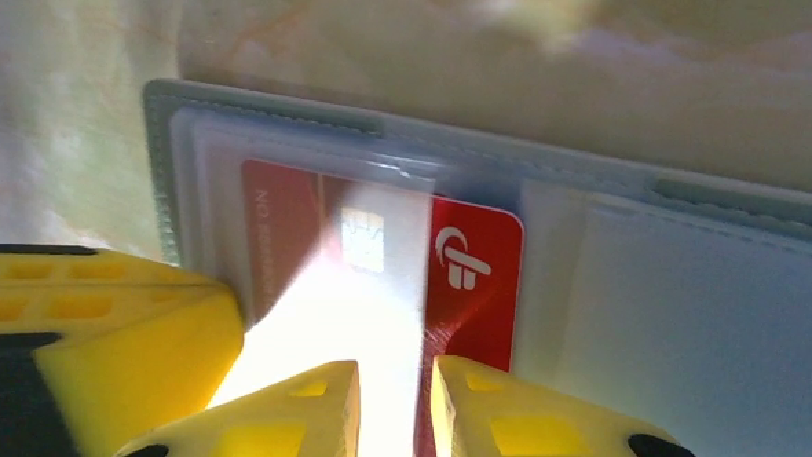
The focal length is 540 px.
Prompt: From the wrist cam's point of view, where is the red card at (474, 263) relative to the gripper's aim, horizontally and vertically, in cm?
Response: Slide 1.2 cm right and 2.3 cm up.

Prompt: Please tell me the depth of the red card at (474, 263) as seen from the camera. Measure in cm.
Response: Somewhere near 8.5 cm.

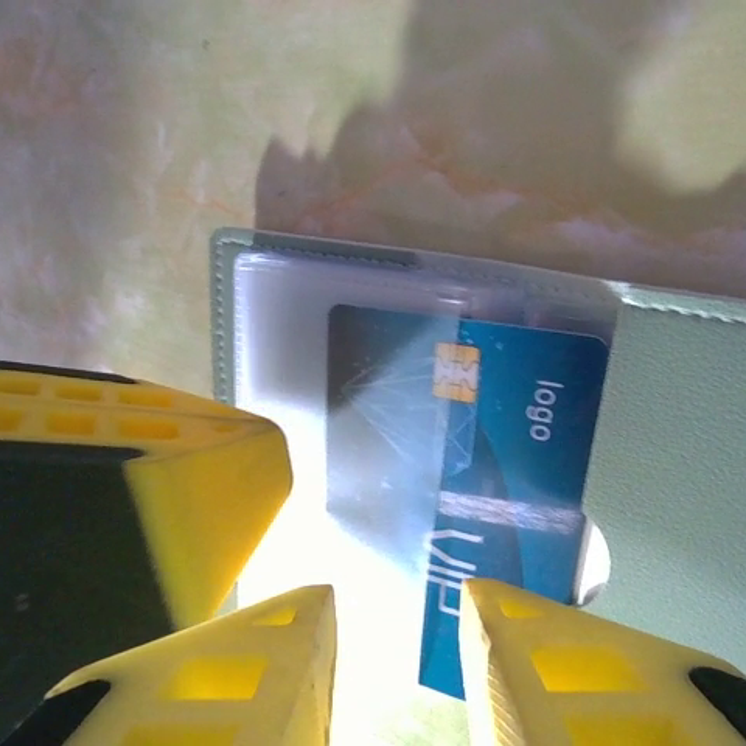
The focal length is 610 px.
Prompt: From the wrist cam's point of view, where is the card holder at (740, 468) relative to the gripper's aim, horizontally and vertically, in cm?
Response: Slide 5.5 cm right and 1.8 cm up.

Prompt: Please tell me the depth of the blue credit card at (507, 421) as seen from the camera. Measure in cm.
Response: Somewhere near 11.6 cm.

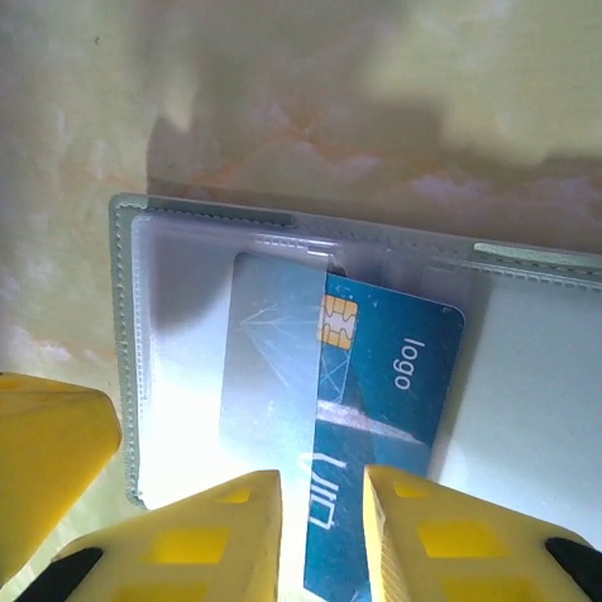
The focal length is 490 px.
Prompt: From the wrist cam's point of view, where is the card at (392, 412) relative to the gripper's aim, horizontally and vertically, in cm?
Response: Slide 1.5 cm right and 0.5 cm up.

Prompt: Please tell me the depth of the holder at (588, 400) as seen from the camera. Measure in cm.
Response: Somewhere near 9.1 cm.

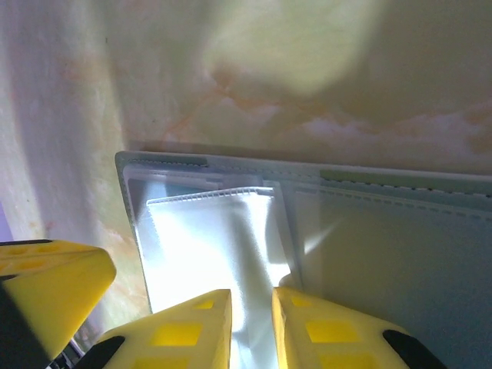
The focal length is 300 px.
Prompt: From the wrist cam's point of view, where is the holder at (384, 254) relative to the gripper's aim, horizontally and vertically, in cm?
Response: Slide 3.1 cm right and 2.8 cm up.

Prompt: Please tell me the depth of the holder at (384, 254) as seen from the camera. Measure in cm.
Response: Somewhere near 7.1 cm.

